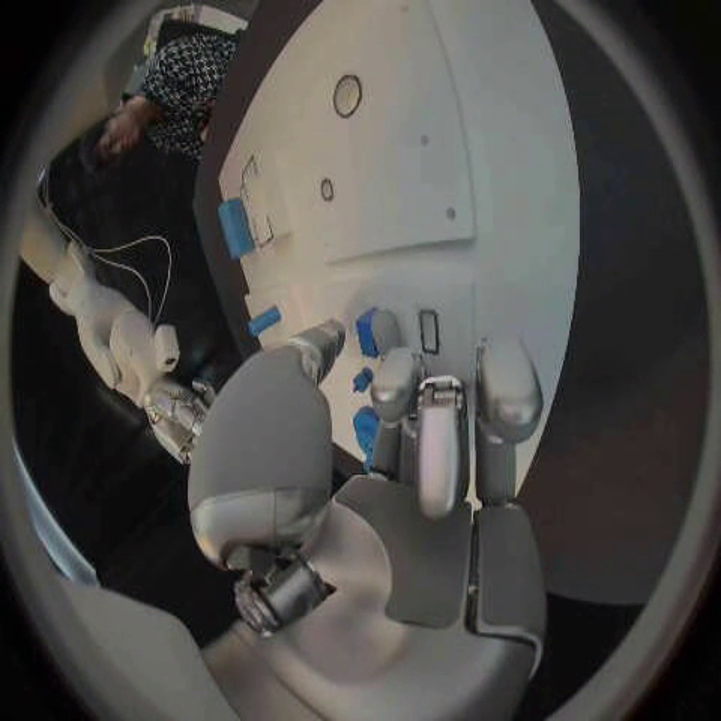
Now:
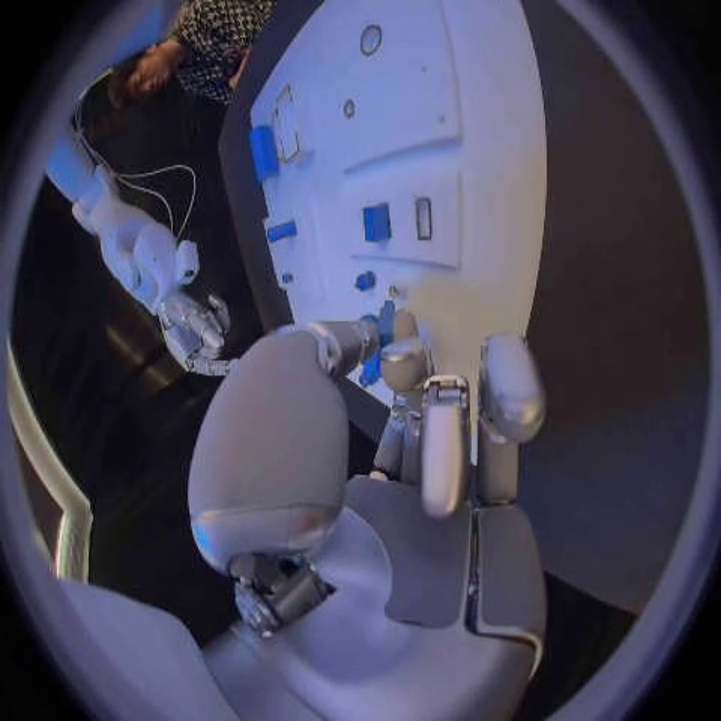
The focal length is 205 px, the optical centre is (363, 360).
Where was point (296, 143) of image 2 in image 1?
[269, 227]
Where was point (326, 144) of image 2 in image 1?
[304, 229]
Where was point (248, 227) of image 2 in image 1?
[230, 298]
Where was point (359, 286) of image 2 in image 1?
[357, 388]
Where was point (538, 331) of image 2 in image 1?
[553, 434]
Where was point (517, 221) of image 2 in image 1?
[538, 335]
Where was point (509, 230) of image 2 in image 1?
[529, 345]
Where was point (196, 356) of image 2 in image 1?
[189, 447]
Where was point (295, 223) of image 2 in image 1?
[279, 310]
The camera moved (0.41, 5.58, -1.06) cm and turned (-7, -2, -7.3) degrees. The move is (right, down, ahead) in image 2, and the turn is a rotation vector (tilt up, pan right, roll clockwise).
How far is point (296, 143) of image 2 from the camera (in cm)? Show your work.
In image 1: (269, 227)
Lens distortion: too large to triangulate
Depth ~ 15.6 cm
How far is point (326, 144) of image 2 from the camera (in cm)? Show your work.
In image 1: (304, 229)
Lens distortion: too large to triangulate
Depth ~ 15.3 cm
